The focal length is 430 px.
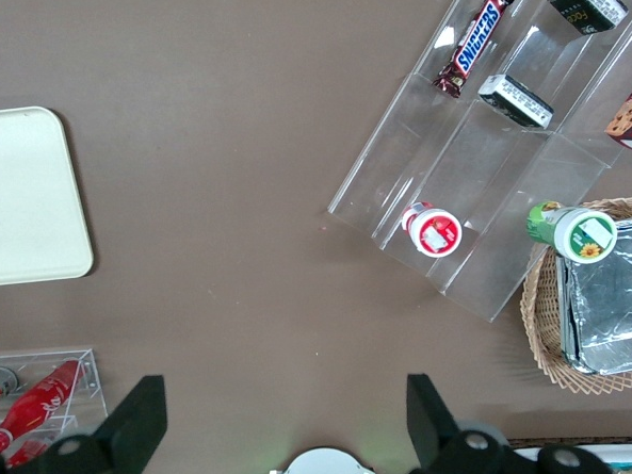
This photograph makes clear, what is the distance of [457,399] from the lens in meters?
0.714

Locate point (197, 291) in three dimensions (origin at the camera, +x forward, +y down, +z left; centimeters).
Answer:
(64.8, 8.3, 18.1)

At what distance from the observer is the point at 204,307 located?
65.5 centimetres

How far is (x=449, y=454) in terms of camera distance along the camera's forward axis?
96 millimetres

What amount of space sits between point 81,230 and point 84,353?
20.1 centimetres

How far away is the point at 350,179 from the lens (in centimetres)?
60.3

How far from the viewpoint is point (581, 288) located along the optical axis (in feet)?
1.809

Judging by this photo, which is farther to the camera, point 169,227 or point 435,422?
point 169,227

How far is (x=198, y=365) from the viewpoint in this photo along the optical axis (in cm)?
68.2

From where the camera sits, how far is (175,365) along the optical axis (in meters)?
0.682

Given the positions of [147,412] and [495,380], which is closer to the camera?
[147,412]

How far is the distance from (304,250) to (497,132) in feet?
1.044

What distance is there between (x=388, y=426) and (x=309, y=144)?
0.488m

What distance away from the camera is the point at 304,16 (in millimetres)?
550

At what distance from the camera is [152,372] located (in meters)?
0.691

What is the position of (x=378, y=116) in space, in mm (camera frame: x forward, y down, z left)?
(584, -167, -87)

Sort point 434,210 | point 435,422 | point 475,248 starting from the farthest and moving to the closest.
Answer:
1. point 475,248
2. point 434,210
3. point 435,422

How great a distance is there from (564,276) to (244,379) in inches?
19.47

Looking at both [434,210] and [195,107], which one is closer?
[434,210]

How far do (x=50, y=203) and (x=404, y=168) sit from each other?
0.507 metres

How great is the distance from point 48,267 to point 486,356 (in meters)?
0.689

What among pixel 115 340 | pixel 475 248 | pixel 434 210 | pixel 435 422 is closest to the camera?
pixel 435 422

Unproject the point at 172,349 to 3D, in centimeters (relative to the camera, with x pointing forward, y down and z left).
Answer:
(67.4, 17.9, 22.8)
